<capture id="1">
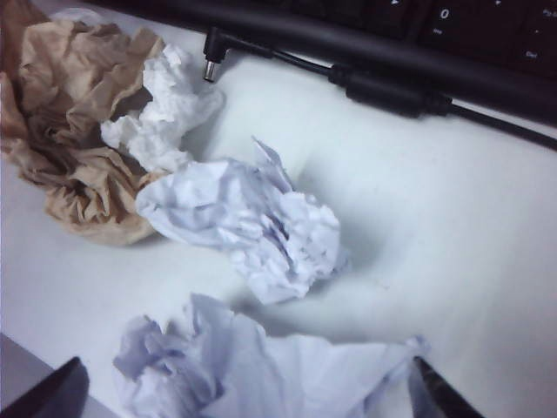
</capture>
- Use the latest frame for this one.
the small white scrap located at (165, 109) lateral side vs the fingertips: left
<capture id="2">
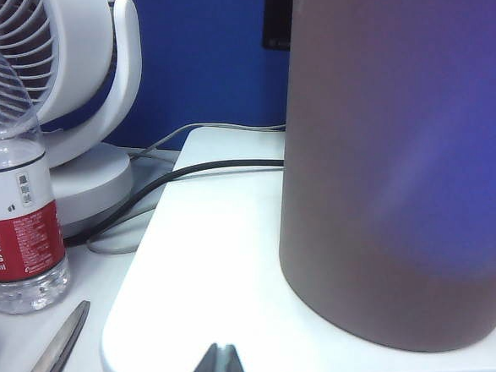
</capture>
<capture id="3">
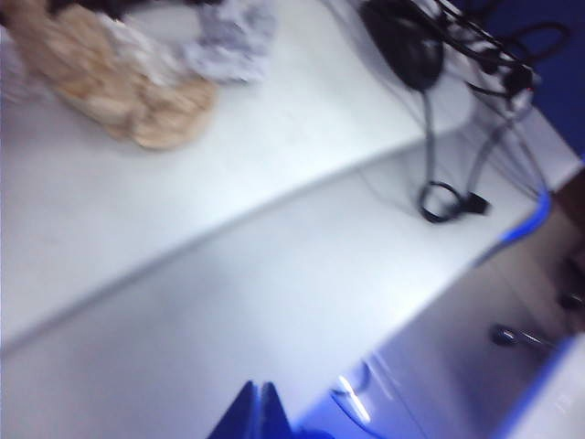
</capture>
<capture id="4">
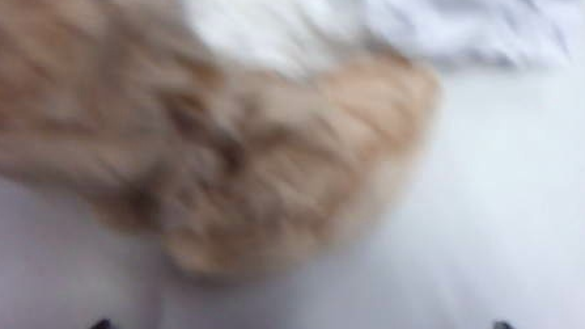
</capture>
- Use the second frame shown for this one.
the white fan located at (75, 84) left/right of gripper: left
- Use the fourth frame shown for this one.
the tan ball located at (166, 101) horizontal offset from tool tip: 2.4 cm left
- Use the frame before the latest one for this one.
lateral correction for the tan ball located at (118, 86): left
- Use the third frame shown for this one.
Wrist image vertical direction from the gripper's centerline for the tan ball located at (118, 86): up
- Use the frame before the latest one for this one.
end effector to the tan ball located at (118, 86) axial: 18.4 cm
